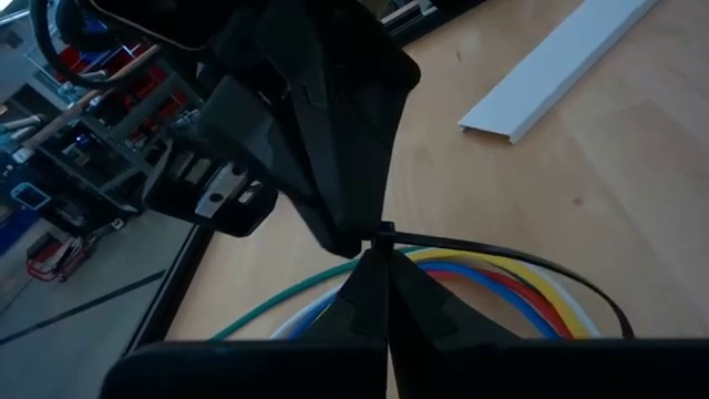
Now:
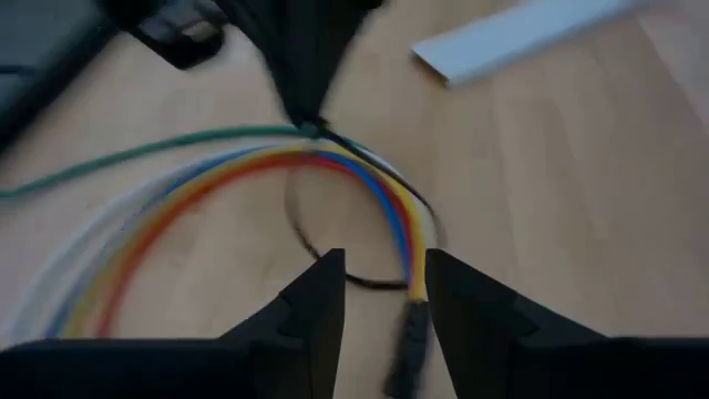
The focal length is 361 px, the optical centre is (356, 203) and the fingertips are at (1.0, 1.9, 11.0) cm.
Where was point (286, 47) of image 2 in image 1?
[317, 184]
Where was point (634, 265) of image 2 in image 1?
out of view
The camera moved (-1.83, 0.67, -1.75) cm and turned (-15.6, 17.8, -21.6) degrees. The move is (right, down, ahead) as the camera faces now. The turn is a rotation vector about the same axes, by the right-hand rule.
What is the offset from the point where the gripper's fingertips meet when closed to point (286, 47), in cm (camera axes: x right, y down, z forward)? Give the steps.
In image 1: (317, 184)
Lens distortion: small
Corrected for the turn = (317, 184) rotated by (15.6, -17.8, 21.6) degrees = (223, 38)
Parallax in x = 223 − 286 = -63 px
Pixels from centre = 223 − 356 = -133 px
Depth = (focal length × move right − pixels from centre × move ahead) / parallax = (361 × (-1.83) − (-133) × (-1.75)) / (-63) = (-660.63 − 232.75) / (-63) = -893.38 / (-63) = 14.2 cm
Right of the camera = (x − centre x) × depth / focal length = (286 − 356) × 14.2 / 361 = -2.8 cm
Down from the camera = (y − centre y) × depth / focal length = (47 − 203) × 14.2 / 361 = -6.1 cm
From the fingertips = (right, down, depth) − fingertips = (-2.8, -6.1, 14.2) − (1.0, 1.9, 11.0) = (-3.8, -8.0, 3.2) cm
Between the fingers? no
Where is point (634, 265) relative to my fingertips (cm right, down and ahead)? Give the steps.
In image 1: out of view, so can't triangulate
Depth by eye ≈ 17.8 cm
Right of the camera ≈ 13.9 cm
Down from the camera ≈ 3.1 cm
From the fingertips = (right, down, depth) − fingertips = (13.9, 3.1, 17.8) − (1.0, 1.9, 11.0) = (12.9, 1.2, 6.8) cm
Between the fingers? no
